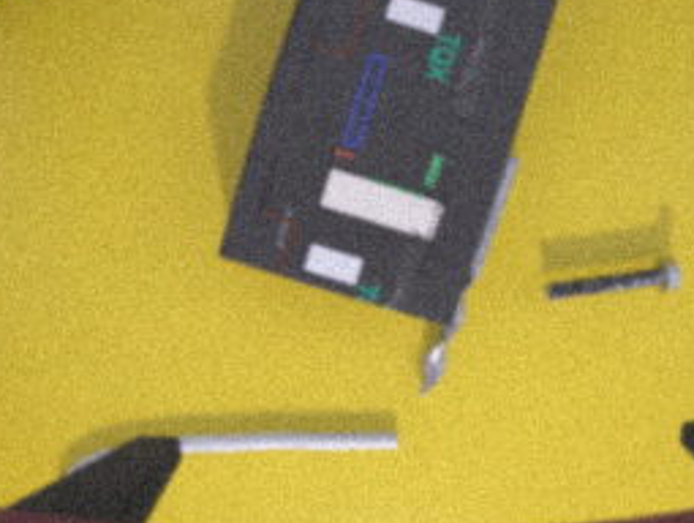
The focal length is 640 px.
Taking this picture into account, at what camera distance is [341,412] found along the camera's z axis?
0.202 meters

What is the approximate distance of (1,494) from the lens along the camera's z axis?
0.690ft

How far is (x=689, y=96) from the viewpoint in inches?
7.18

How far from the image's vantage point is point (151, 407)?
0.202 metres

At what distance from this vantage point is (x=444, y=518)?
0.685ft

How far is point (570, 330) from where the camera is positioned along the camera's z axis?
0.645ft

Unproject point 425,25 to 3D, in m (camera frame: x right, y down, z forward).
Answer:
(0.020, -0.061, 0.157)

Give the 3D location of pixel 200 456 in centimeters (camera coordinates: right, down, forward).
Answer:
(-5.0, 6.5, 20.5)

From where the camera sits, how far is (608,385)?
0.200 metres

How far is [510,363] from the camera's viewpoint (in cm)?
19.9
